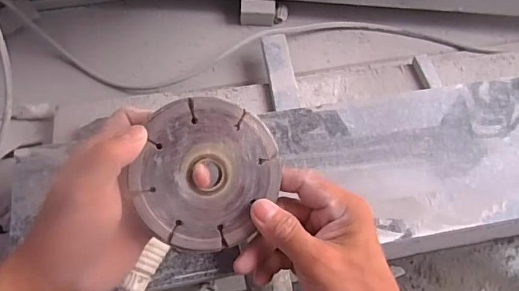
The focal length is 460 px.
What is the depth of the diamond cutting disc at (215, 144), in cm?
31.4
